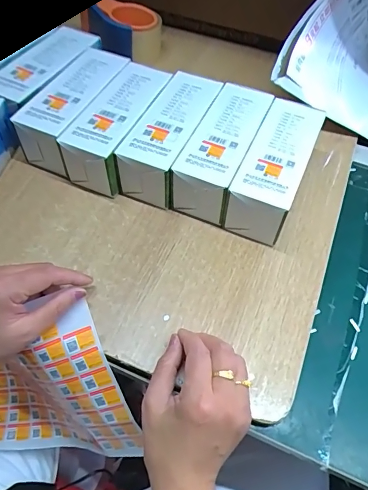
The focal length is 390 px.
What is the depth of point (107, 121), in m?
0.459
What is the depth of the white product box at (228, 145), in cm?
49.0
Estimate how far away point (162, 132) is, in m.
0.461
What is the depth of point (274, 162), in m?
0.448
